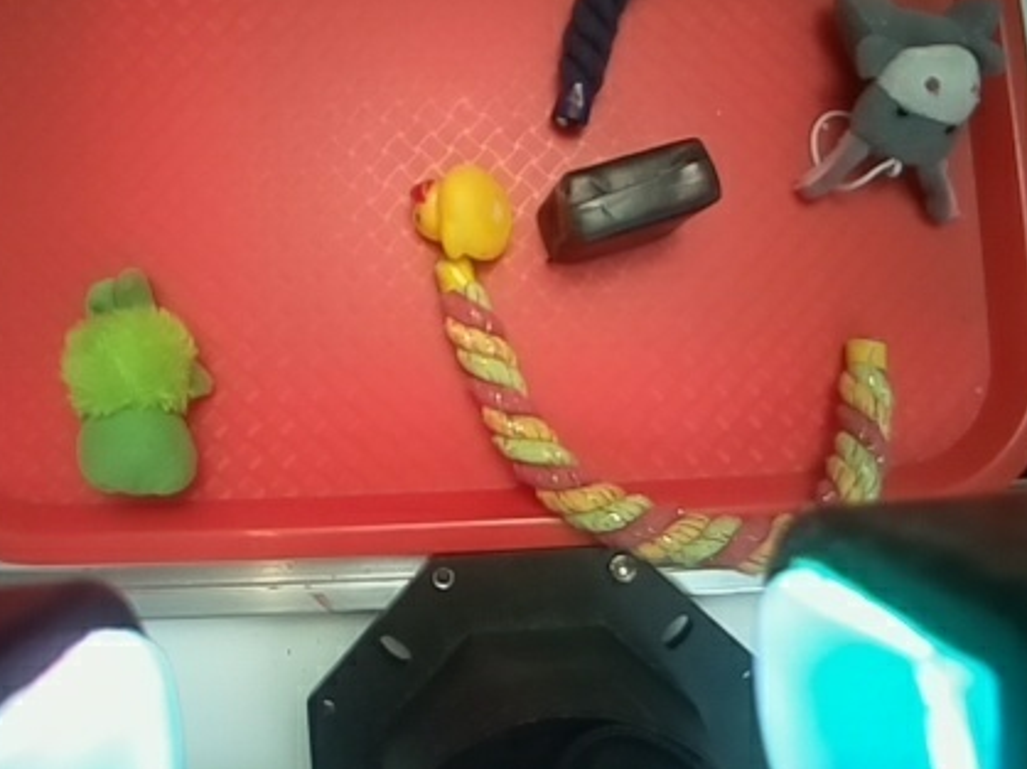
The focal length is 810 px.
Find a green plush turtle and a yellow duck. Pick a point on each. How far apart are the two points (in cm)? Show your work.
Green plush turtle: pixel (133, 386), depth ≈ 25.5 cm
Yellow duck: pixel (465, 214), depth ≈ 27.5 cm
Difference across the image ≈ 11.9 cm
Depth difference = 27.5 − 25.5 = 2.0 cm
Straight-line distance = √(difference across the image² + depth difference²) = √(11.9² + 2.0²) = 12.1 cm
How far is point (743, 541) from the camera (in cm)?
26.8
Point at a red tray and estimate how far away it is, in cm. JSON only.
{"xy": [222, 13], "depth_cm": 29.4}
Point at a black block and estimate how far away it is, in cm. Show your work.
Location: (630, 200)
Opposite edges: (616, 158), (640, 240)
Size in the image = √((640 − 616)² + (240 − 158)²) = 85 px
Actual size ≈ 2.8 cm
Depth = focal length × actual size / size in the image = 810 × 2.8 / 85 = 26.7 cm
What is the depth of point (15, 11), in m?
0.29
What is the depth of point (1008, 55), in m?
0.28
